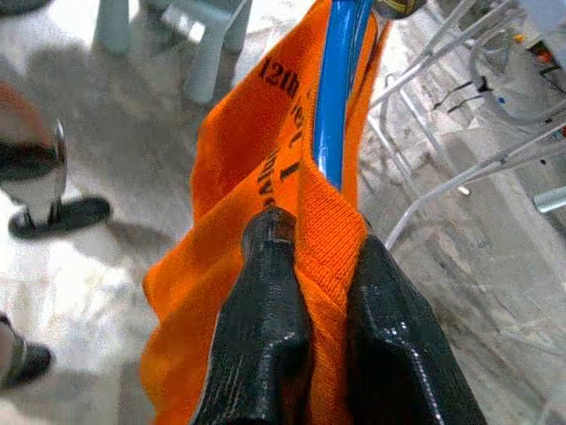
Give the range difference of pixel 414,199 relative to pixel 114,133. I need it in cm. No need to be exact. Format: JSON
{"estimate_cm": 35}
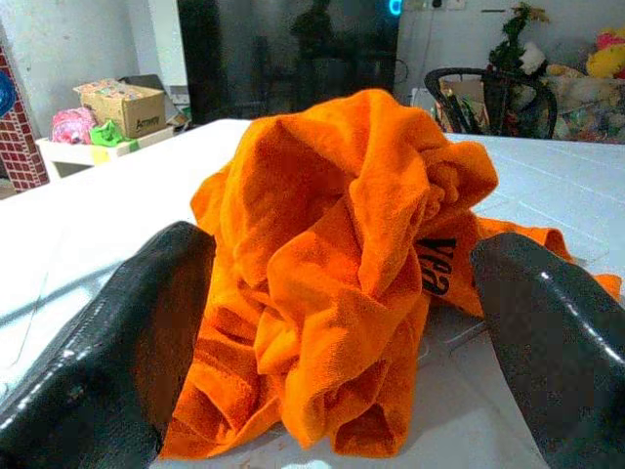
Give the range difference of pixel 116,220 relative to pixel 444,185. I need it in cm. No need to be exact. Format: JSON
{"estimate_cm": 21}
